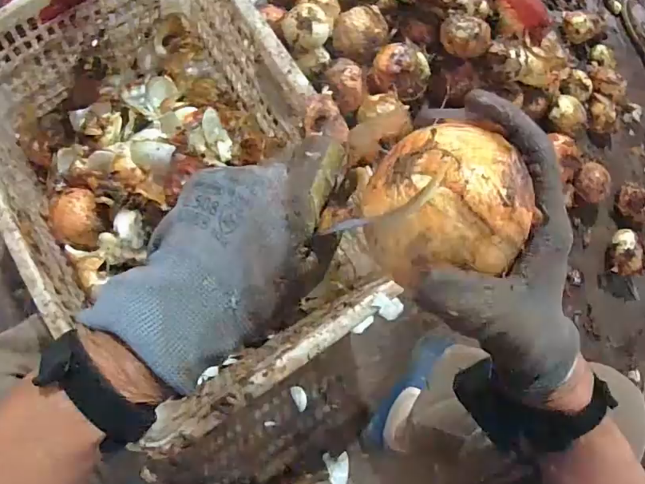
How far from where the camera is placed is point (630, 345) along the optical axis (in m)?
0.837

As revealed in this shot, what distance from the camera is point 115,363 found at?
213 mm

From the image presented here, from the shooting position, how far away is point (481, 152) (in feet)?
0.684

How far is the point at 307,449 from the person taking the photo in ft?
2.288

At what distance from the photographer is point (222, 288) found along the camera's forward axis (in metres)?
0.226

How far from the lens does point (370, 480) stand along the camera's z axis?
70.7cm

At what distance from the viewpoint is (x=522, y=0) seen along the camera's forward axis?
2.547ft

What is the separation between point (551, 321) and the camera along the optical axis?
23.4cm

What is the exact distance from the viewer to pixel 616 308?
0.846 metres

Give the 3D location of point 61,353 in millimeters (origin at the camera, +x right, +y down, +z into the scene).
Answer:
(-128, 53, 211)
